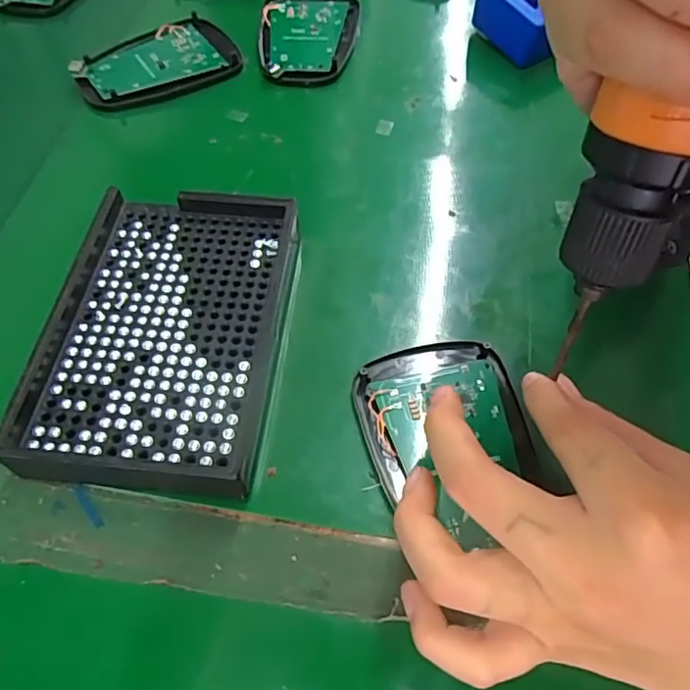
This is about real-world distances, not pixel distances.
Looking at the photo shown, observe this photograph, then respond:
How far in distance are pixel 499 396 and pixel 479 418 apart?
1.3cm

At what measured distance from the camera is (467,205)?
30.3cm

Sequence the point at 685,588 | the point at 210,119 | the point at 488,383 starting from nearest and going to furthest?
1. the point at 685,588
2. the point at 488,383
3. the point at 210,119

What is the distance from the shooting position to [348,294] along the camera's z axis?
0.894ft

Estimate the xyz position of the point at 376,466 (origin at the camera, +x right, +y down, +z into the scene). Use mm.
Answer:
(13, 48, 224)

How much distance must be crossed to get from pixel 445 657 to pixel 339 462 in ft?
0.28

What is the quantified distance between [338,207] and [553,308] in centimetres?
12.0

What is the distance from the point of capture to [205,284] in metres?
0.26

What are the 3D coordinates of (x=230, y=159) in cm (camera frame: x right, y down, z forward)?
(-6.3, -10.2, 32.3)

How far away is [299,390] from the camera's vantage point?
0.24 m

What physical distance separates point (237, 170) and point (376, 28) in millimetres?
158

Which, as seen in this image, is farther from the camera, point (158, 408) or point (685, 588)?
point (158, 408)

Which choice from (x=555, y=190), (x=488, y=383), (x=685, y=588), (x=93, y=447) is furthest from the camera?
(x=555, y=190)

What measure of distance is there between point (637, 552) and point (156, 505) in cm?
16.5

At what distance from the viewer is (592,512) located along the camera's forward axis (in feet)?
0.49

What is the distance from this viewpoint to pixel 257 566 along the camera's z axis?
20.5cm

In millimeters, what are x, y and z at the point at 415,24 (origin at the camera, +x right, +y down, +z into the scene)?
(49, -221, 404)

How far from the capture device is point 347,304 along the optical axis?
0.27 meters

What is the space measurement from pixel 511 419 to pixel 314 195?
0.16 meters

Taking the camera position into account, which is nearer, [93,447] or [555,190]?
[93,447]

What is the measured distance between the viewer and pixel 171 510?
217 mm

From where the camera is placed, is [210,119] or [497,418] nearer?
[497,418]

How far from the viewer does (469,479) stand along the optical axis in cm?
16.0
